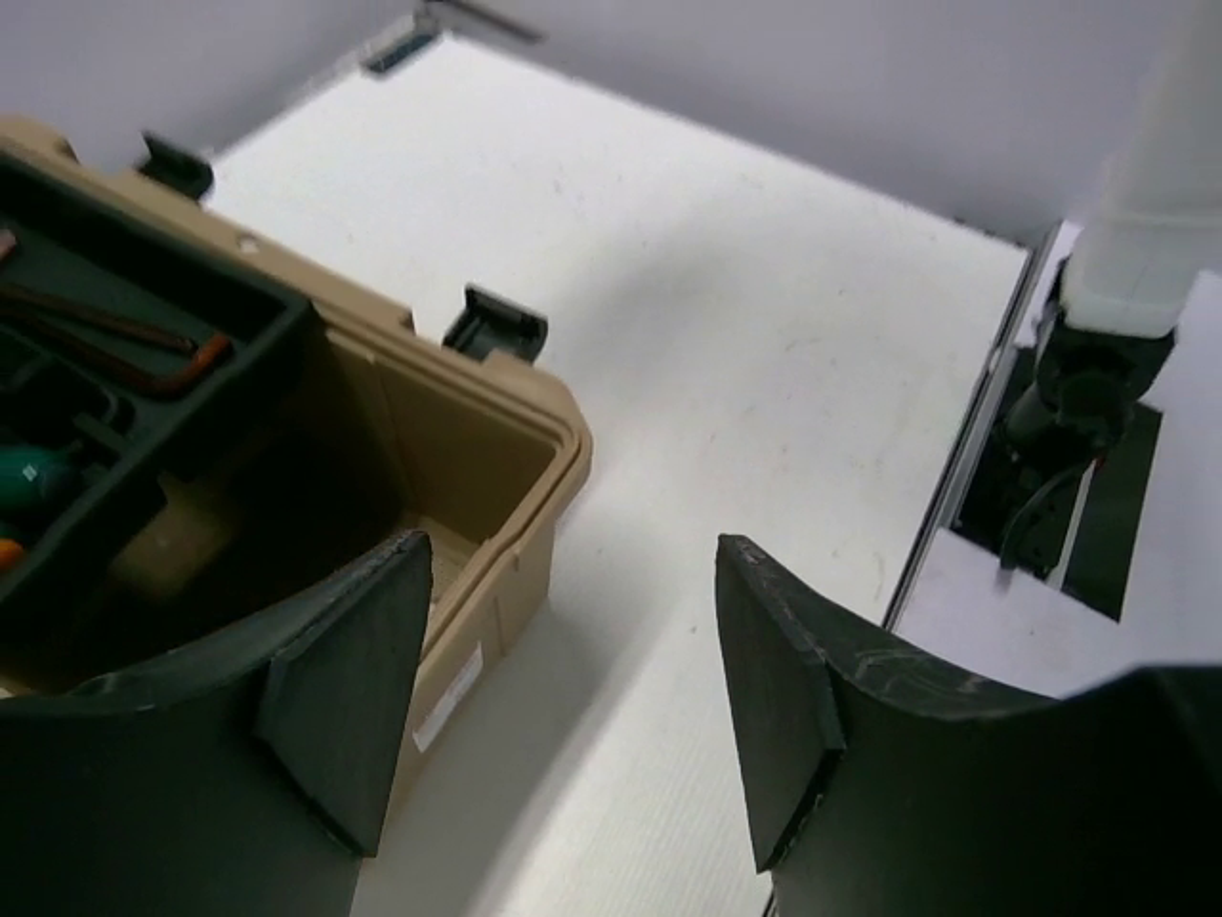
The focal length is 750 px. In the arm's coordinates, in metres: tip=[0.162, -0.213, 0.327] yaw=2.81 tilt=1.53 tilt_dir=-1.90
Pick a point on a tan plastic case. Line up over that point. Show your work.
Tan plastic case: pixel (401, 430)
Where the gripper would land: (558, 846)
Offset right in the image ≈ -0.094 m
Offset up in the image ≈ 0.188 m
Image right, in the arm's axes = (cos(yaw), sin(yaw)) = (cos(2.81), sin(2.81)) = (-0.946, 0.326)
Image up, in the arm's axes = (-sin(yaw), cos(yaw)) = (-0.326, -0.946)
Move = offset right × image right + offset up × image up = -0.094 × (-0.946, 0.326) + 0.188 × (-0.326, -0.946) = (0.028, -0.208) m
Goal = tip + move = (0.162, -0.213) + (0.028, -0.208) = (0.190, -0.421) m
Length of the move = √(0.028² + (-0.208)²) = 0.210 m
Lined up to begin with (within 0.02 m)? 0.210 ≥ 0.02, so no
